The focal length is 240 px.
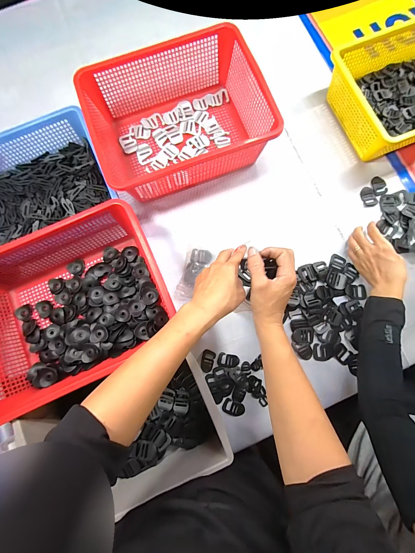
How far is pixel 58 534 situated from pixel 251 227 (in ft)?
1.662

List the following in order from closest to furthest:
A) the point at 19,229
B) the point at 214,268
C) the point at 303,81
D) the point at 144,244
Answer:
the point at 214,268, the point at 144,244, the point at 19,229, the point at 303,81

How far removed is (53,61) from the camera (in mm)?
634

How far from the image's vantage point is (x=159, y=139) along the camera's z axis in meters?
0.571

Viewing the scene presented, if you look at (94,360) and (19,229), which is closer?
(94,360)

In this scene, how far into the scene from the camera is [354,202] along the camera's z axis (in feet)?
1.773

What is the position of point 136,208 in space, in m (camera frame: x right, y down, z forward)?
(-0.160, -0.153, 0.550)

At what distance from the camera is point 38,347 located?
1.594 ft

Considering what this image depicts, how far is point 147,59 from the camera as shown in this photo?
524 mm

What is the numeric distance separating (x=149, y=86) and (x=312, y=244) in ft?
1.697

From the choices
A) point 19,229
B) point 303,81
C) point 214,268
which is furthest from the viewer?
point 303,81

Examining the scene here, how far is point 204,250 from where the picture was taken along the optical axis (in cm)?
51.2

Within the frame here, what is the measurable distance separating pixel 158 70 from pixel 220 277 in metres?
0.525

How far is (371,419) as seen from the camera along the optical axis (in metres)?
0.380

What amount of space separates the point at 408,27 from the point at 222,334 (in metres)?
0.808

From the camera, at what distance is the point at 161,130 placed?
1.888ft

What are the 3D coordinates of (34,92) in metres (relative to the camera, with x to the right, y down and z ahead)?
(-0.445, -0.473, 0.628)

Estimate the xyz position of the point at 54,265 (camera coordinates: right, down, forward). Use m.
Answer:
(-0.322, -0.022, 0.514)

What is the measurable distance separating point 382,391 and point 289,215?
14.20 inches

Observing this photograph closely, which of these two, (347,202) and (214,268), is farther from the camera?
(347,202)

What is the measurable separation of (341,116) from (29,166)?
707 mm

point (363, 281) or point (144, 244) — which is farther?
point (363, 281)

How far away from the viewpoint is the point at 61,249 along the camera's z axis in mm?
482
